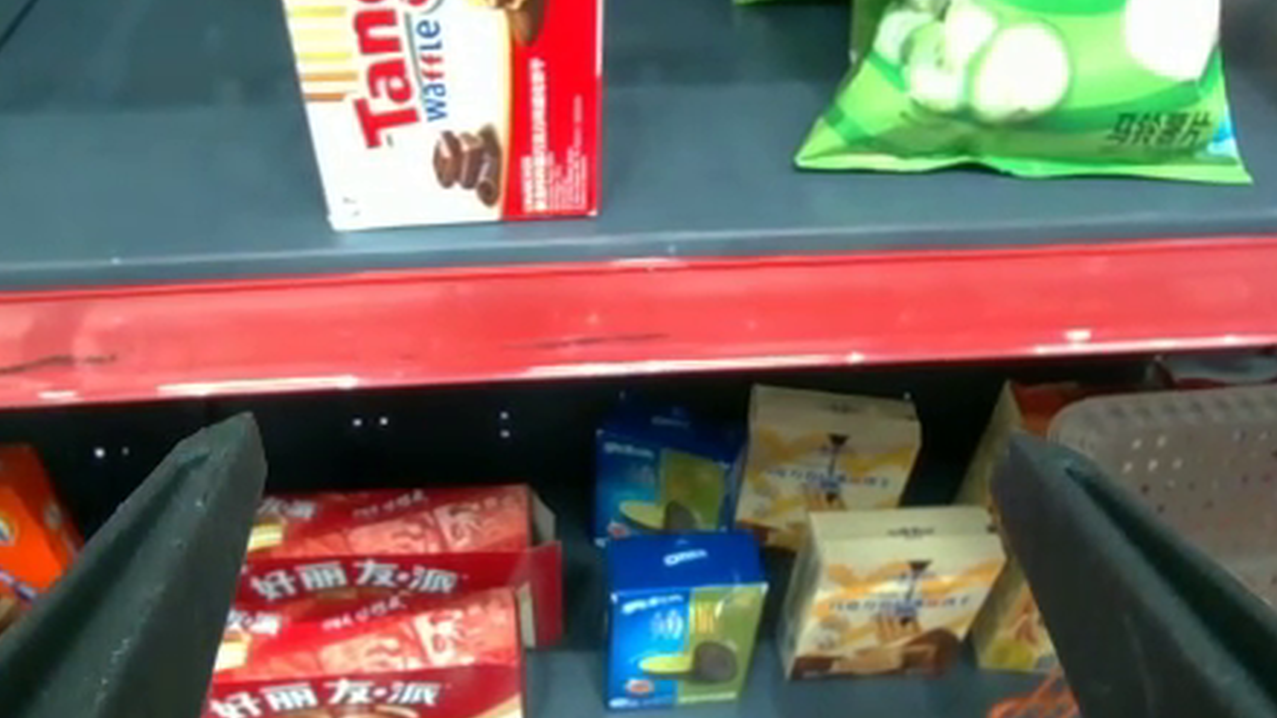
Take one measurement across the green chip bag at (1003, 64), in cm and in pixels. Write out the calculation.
True size ≈ 12.7 cm
Opposite edges: (856, 60), (1220, 71)
Apparent size = √((1220 − 856)² + (71 − 60)²) = 364 px
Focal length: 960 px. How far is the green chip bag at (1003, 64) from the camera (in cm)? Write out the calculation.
Distance from the camera = focal length × true size / apparent size = 960 × 12.7 / 364 = 33.5 cm
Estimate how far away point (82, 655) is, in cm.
8.4
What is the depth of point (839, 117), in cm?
33.6
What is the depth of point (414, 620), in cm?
54.9
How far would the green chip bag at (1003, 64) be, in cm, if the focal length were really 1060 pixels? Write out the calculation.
Distance from the camera = focal length × true size / apparent size = 1060 × 12.7 / 364 = 37.0 cm
